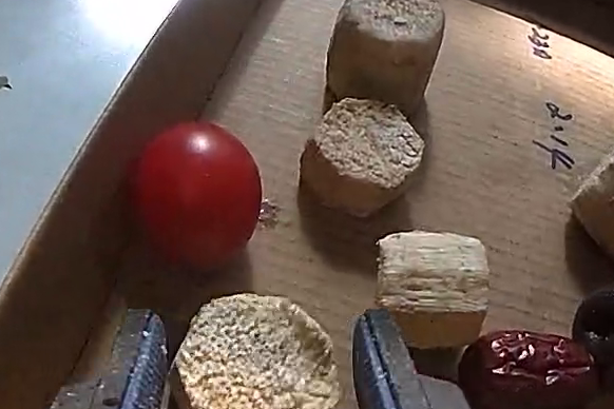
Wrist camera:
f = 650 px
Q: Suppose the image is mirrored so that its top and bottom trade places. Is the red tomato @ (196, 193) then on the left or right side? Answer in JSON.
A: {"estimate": "left"}
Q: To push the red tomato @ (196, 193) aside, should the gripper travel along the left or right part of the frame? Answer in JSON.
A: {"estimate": "left"}
